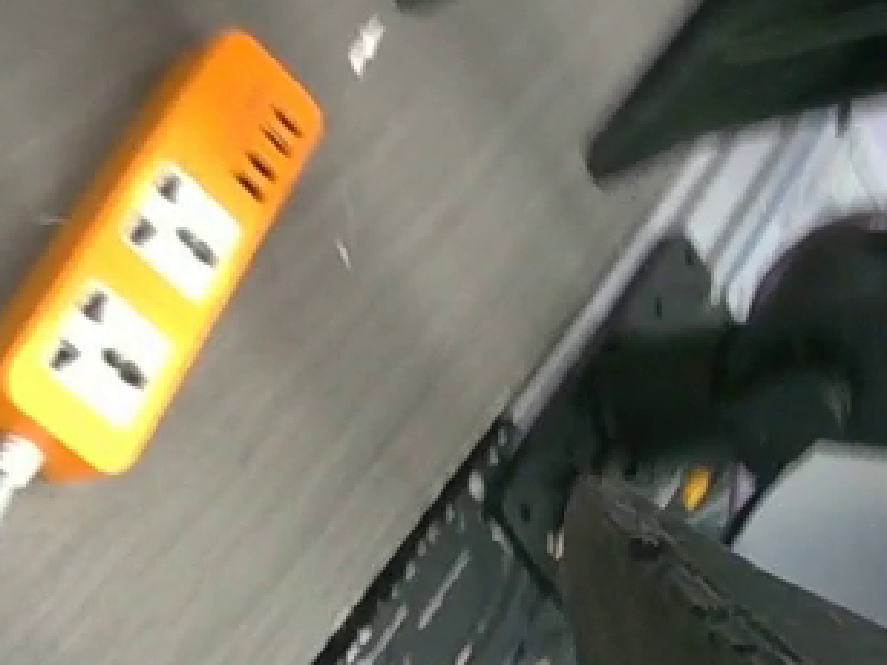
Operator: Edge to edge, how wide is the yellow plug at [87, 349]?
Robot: 56 millimeters
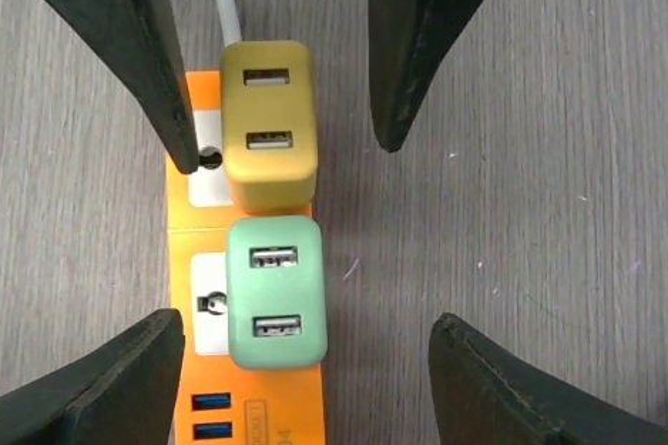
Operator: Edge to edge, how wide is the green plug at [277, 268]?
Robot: 25 millimeters
